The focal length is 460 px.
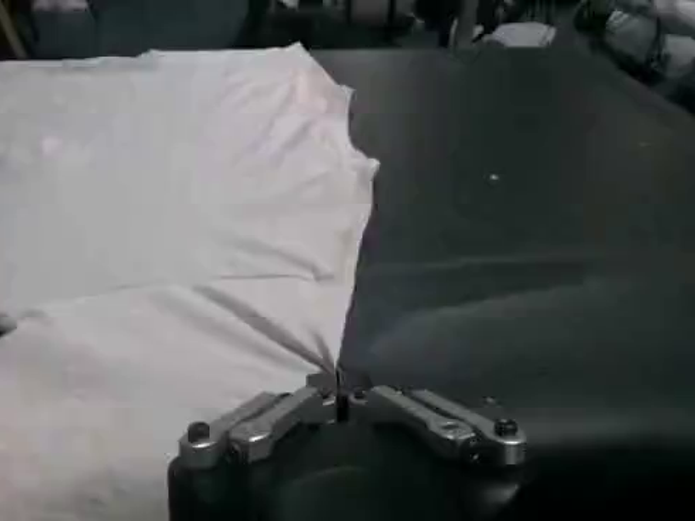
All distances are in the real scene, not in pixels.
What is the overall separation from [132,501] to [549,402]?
0.208 meters

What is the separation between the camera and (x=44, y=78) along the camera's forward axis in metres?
0.548

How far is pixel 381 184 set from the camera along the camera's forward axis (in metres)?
0.401

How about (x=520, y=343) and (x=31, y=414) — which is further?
(x=520, y=343)

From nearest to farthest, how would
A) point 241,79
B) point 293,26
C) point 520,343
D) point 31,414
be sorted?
point 31,414 → point 520,343 → point 241,79 → point 293,26

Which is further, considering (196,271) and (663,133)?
(663,133)

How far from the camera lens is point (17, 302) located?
0.905ft

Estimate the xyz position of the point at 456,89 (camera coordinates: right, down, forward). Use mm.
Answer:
(130, -205, 565)

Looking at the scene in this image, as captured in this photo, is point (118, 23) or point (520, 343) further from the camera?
point (118, 23)

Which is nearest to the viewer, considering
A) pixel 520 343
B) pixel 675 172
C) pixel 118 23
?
pixel 520 343

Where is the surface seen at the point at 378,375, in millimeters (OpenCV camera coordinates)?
(16, 62, 250)

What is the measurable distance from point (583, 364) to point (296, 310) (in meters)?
0.166

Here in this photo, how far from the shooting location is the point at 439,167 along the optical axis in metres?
0.426

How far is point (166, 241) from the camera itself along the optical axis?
0.329 m

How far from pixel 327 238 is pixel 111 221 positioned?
6.64 inches

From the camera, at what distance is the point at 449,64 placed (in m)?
0.631

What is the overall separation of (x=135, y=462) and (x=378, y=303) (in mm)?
161

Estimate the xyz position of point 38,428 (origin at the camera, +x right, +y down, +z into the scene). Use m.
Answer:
(-0.154, 0.083, 0.216)

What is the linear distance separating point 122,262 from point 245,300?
0.098 meters

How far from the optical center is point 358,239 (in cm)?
33.8

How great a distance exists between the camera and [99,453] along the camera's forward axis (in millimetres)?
209

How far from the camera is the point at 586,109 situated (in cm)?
53.7

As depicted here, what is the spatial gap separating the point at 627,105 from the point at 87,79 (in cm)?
64.3
